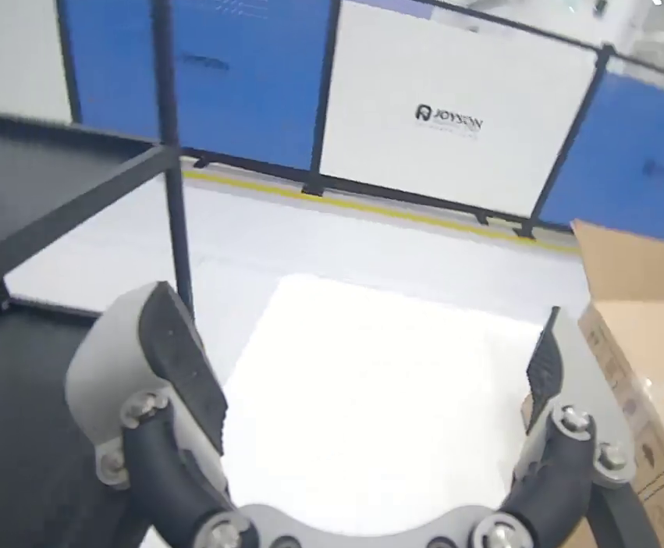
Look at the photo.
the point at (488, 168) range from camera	230 centimetres
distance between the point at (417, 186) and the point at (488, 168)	45 centimetres
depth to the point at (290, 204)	225 centimetres
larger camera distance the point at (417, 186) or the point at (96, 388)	the point at (417, 186)
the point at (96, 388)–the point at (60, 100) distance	282 centimetres
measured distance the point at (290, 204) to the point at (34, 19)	163 centimetres
